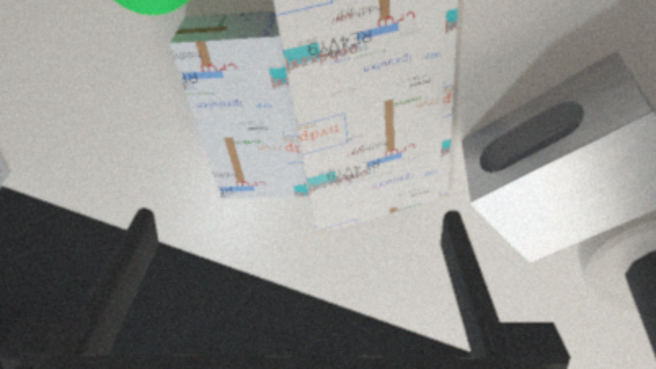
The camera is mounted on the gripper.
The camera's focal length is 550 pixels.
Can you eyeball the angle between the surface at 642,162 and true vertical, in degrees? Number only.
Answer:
90
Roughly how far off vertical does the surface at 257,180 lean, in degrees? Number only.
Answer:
90
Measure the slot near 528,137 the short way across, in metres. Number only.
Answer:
0.024
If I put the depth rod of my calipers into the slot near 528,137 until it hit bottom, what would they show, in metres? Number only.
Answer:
0.016
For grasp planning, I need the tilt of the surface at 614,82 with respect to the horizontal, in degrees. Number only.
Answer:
90
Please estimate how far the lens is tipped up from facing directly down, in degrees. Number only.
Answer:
44
